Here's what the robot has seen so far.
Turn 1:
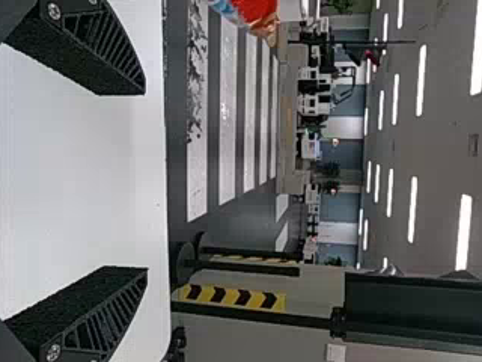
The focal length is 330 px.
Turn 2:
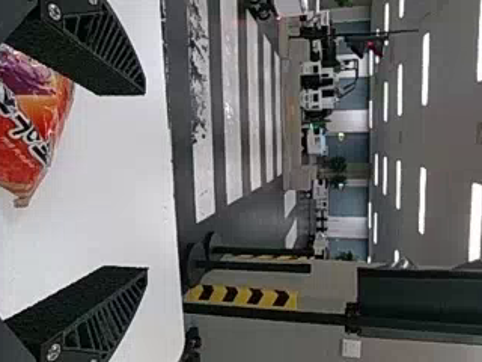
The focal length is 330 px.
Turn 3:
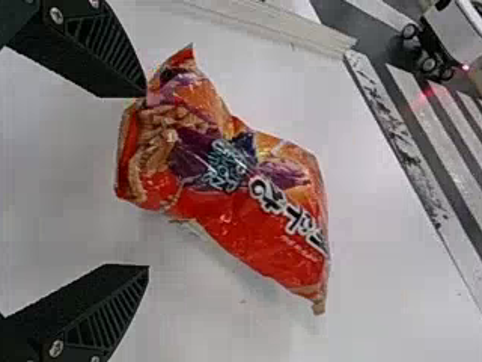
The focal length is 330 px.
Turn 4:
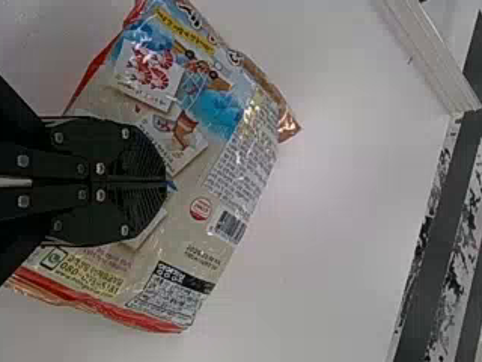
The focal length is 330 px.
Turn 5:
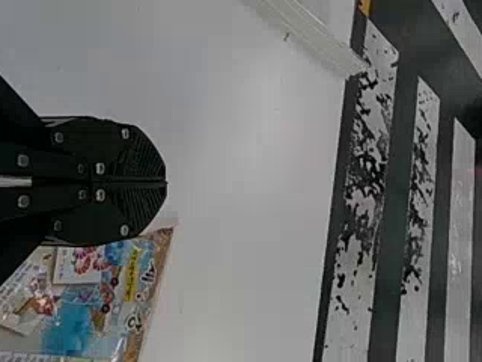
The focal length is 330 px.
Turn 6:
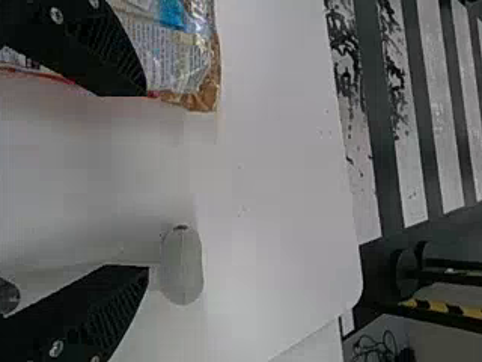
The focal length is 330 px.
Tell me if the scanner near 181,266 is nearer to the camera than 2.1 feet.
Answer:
yes
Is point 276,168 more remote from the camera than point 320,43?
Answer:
no
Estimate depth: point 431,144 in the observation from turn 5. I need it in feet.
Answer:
8.1 feet
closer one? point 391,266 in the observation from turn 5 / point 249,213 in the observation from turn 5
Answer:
point 249,213 in the observation from turn 5
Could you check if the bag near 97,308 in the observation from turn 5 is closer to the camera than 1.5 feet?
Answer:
yes
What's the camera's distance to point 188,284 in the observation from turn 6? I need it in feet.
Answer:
0.9 feet
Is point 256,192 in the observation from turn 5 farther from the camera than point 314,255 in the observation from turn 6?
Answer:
no
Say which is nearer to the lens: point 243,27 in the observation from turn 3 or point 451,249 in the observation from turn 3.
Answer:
point 243,27 in the observation from turn 3
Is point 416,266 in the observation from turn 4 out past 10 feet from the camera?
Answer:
no
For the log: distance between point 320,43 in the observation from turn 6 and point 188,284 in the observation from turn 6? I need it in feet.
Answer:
1.4 feet
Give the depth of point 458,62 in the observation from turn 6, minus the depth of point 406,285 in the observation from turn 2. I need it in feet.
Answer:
5.9 feet
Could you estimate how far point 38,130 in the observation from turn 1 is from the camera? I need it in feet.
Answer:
1.3 feet
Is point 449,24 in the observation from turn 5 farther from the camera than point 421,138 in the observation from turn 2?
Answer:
no
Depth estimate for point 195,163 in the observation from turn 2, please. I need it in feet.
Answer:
8.4 feet
